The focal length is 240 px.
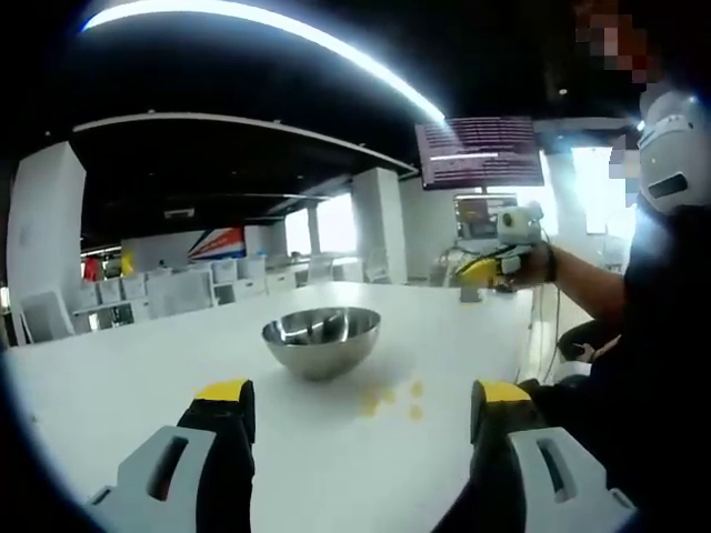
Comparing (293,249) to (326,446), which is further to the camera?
(293,249)

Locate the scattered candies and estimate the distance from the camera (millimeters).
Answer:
(390, 400), 285 millimeters

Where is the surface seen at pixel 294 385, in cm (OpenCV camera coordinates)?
(-10.9, 18.4, 33.7)

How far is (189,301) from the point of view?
1.83m

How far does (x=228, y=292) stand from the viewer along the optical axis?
2222 millimetres

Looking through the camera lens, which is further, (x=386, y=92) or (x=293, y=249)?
(x=293, y=249)

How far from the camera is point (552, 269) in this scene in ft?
1.04

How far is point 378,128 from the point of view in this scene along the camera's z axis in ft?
10.40

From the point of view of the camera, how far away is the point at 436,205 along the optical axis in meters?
4.69

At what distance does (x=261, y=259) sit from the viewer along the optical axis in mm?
2542

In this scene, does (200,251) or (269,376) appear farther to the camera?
(200,251)

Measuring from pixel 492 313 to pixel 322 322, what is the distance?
44.8cm

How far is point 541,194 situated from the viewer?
3169 millimetres

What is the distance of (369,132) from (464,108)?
5.113ft

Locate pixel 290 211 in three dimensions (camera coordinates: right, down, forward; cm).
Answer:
(-186.8, -155.2, 577.9)

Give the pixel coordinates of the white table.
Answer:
(132, 378)

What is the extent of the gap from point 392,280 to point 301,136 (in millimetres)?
3184

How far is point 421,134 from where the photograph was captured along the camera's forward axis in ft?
3.09

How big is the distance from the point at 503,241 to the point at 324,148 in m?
3.90

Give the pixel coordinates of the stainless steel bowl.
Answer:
[320, 339]
